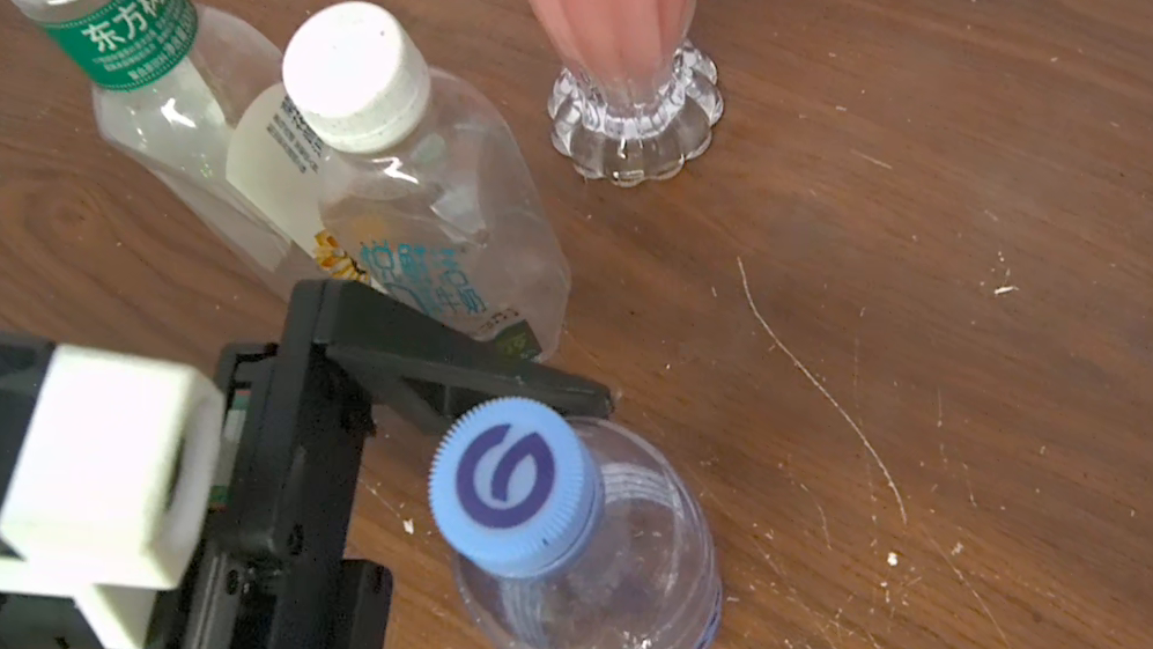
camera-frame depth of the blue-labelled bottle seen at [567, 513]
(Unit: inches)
Roughly 6.4 in from the viewpoint.
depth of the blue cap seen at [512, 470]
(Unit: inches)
Roughly 6.5 in from the viewpoint.
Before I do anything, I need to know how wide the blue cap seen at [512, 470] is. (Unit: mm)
Roughly 36 mm.
